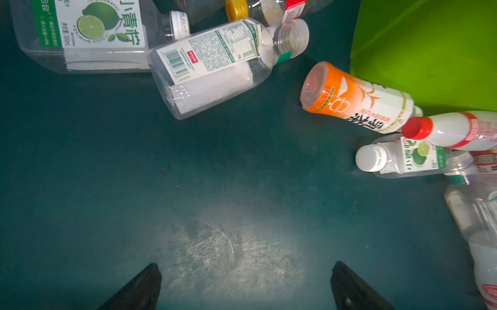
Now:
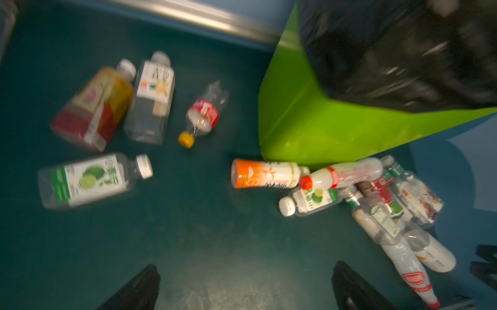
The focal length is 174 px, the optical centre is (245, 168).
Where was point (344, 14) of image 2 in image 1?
out of view
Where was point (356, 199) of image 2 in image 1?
[465, 175]
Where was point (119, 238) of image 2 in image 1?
[136, 138]
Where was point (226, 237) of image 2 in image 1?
[277, 177]
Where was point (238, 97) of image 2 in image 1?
out of view
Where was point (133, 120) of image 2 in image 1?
out of view
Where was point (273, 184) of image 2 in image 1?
[365, 119]
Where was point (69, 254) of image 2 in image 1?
[65, 141]
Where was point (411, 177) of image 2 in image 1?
out of view
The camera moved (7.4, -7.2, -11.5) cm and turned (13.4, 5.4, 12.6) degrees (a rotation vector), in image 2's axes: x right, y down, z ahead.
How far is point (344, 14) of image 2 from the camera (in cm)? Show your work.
Same point in image 1: out of view, so can't triangulate
Estimated depth ~ 17.8 cm
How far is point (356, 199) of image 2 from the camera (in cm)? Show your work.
Same point in image 1: (465, 175)
Lens distortion: small
With the camera's turn undone = (465, 175) rotated by (-13.4, -5.4, -12.6) degrees = (429, 171)
Parallax in x = 429 - 356 = 73 px
Pixels from centre = 429 - 245 = 184 px
Depth = (focal length * move right - pixels from centre * move ahead) / parallax = (174 * 7.4 - 184 * (-11.5)) / 73 = (1287.6 - (-2116)) / 73 = 3403.6 / 73 = 46.6 cm
